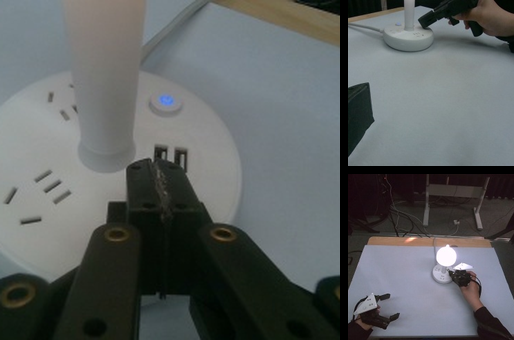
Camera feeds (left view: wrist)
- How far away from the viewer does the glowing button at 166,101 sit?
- 149 mm
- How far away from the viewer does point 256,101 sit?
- 211 mm
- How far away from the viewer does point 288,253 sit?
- 151 mm
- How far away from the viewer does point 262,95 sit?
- 216 mm
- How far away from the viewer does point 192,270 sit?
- 73 mm
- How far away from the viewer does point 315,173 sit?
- 183 mm
